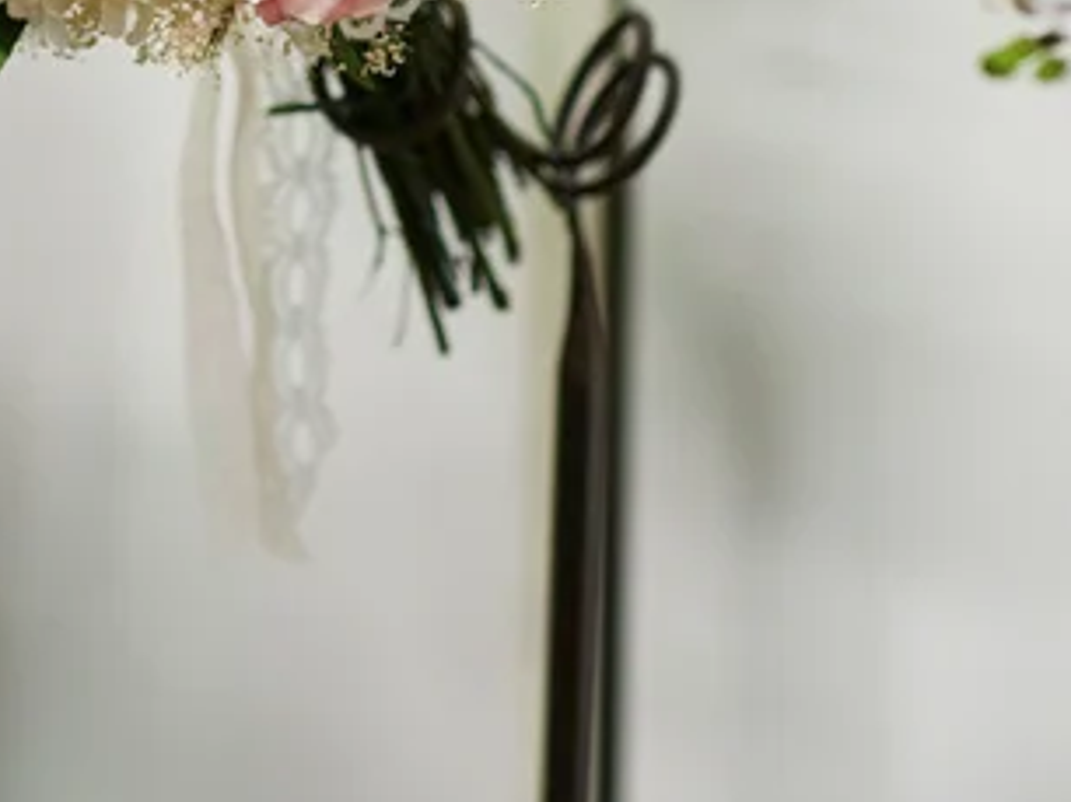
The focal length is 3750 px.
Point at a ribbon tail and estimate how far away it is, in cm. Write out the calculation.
Pixel: (215, 327)
Endpoints: (197, 78), (232, 537)
Apparent span = sqrt((232 - 197)^2 + (537 - 78)^2) = 460 px
Physical span ≈ 13.8 cm
Distance = focal length * physical span / apparent span = 3750 * 13.8 / 460 = 112.5 cm
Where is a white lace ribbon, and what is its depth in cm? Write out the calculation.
Pixel: (260, 295)
Endpoints: (253, 57), (264, 548)
Apparent span = sqrt((264 - 253)^2 + (548 - 57)^2) = 491 px
Physical span ≈ 14.7 cm
Distance = focal length * physical span / apparent span = 3750 * 14.7 / 491 = 112.3 cm
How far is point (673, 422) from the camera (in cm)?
133.4
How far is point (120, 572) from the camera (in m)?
1.48
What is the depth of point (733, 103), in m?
1.32
